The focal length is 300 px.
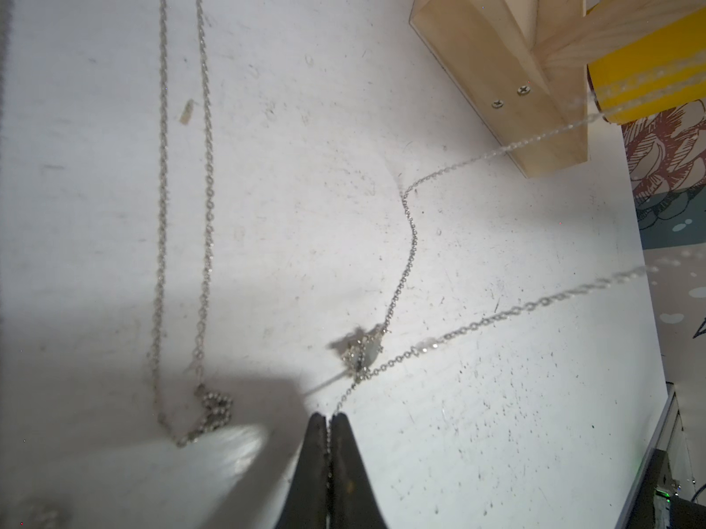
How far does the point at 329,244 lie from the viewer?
11.4 centimetres

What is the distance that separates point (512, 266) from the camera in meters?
0.215

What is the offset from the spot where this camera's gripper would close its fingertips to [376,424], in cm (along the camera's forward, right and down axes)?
(2.5, 1.8, 1.1)

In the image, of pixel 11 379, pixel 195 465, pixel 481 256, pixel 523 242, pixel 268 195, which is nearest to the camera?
pixel 11 379

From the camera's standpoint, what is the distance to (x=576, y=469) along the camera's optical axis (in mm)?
248

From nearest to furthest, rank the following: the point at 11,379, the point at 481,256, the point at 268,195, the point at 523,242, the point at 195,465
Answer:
the point at 11,379 < the point at 195,465 < the point at 268,195 < the point at 481,256 < the point at 523,242

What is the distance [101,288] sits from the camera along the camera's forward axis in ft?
0.222

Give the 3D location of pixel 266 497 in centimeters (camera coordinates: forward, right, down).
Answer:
(9.0, -2.7, 6.6)

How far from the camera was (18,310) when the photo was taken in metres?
0.058

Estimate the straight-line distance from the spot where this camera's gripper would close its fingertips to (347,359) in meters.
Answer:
0.025

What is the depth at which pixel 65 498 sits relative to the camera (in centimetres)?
6.1

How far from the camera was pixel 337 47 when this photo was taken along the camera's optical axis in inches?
5.03

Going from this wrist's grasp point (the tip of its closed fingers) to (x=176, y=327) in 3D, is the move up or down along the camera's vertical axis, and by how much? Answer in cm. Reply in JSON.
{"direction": "up", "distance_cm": 3.2}

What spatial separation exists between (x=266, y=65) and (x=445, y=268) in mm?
120

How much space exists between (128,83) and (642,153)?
0.759m

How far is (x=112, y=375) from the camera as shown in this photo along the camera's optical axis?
68 mm

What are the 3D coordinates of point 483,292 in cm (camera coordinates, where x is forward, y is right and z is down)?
(18.6, 7.7, 1.5)

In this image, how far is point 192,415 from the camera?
79 mm

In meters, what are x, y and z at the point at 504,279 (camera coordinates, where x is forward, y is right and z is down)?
(0.204, 0.098, 0.009)

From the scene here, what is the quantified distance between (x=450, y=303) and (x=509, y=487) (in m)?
0.109

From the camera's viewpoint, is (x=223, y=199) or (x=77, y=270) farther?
(x=223, y=199)

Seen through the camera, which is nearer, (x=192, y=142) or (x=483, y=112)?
(x=192, y=142)

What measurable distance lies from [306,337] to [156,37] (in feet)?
0.323

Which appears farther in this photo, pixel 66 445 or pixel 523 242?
pixel 523 242

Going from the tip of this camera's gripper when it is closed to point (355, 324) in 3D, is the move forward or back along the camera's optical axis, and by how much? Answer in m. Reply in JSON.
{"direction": "forward", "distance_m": 0.023}

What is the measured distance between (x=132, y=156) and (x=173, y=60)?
32mm

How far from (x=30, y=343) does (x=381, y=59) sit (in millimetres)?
164
